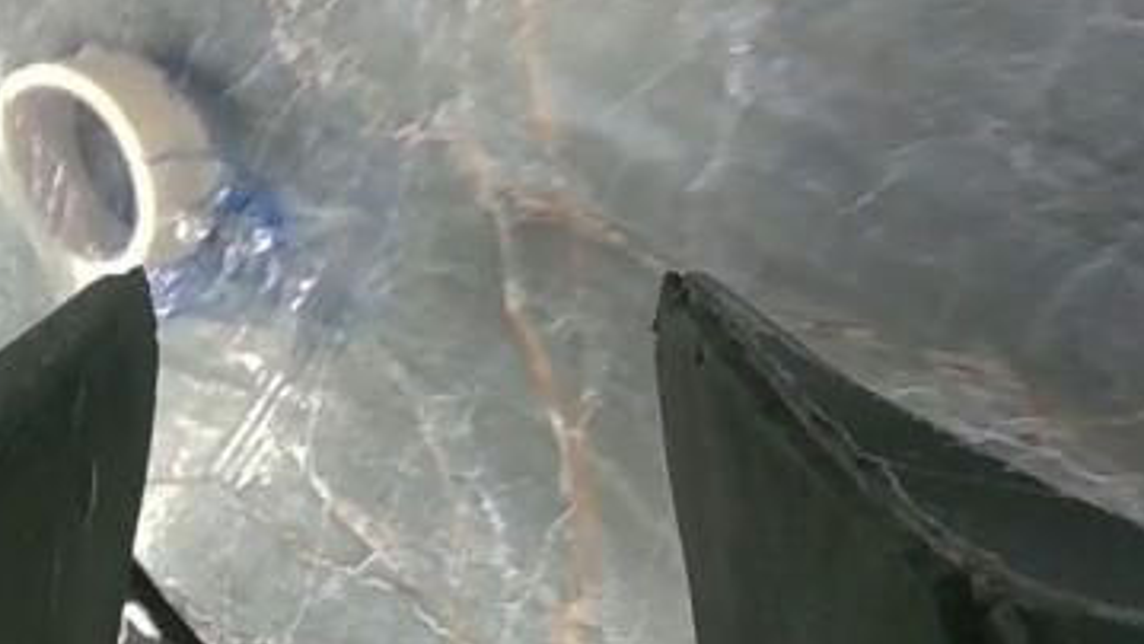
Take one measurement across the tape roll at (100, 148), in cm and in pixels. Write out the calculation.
Actual size ~ 3.3 cm
Opposite edges: (56, 61), (158, 263)
Apparent size = sqrt((158 - 56)**2 + (263 - 61)**2) = 226 px
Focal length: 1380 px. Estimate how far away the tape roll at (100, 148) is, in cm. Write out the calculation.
Depth = focal length * actual size / apparent size = 1380 * 3.3 / 226 = 20.2 cm
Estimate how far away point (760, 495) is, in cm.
10.4
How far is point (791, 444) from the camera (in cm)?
9.6
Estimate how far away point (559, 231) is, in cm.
17.3
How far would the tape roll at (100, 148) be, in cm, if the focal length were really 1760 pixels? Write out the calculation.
Depth = focal length * actual size / apparent size = 1760 * 3.3 / 226 = 25.7 cm
